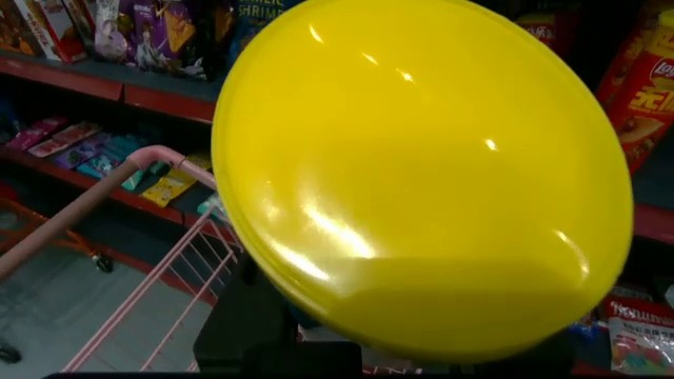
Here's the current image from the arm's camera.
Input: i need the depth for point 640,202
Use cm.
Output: 44.5 centimeters
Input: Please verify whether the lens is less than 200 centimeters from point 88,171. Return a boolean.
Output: true
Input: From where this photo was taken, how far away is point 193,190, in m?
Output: 1.055 meters
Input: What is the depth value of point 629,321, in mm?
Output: 714 millimeters
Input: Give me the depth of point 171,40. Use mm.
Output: 735 millimeters
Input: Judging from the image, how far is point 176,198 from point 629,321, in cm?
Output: 116.4 centimeters
